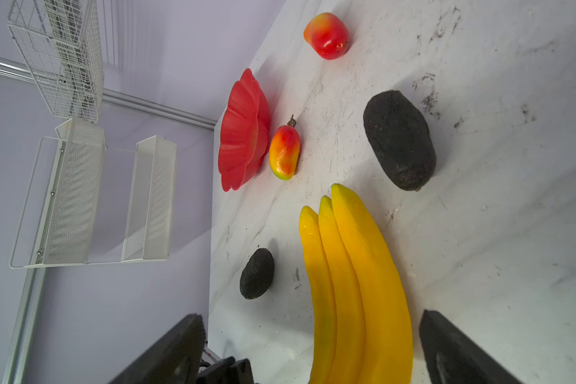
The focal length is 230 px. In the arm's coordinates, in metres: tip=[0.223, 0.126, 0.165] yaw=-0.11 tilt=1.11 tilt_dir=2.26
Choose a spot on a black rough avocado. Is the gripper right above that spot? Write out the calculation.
Black rough avocado: pixel (394, 123)
Going straight down, the gripper lands at: (467, 284)
Offset right in the image ≈ -0.021 m
Offset up in the image ≈ 0.122 m
Image right, in the arm's axes = (cos(yaw), sin(yaw)) = (cos(-0.11), sin(-0.11)) = (0.994, -0.110)
Image up, in the arm's axes = (-sin(yaw), cos(yaw)) = (0.110, 0.994)
Move = offset right × image right + offset up × image up = -0.021 × (0.994, -0.110) + 0.122 × (0.110, 0.994) = (-0.007, 0.124) m
Goal = tip + move = (0.223, 0.126) + (-0.007, 0.124) = (0.216, 0.250) m
Distance to move = √((-0.007)² + 0.124²) = 0.124 m
Lined up (within 0.02 m)? 0.124 ≥ 0.02, so no
